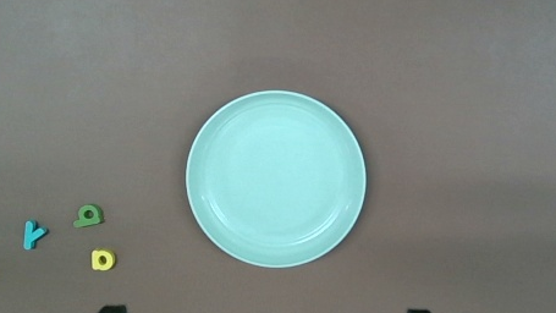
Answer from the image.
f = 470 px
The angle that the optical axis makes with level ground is 81°.
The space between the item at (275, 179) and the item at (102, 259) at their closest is 12 centimeters.
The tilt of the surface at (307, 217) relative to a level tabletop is 1°.
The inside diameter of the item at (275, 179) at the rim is 19 centimeters.
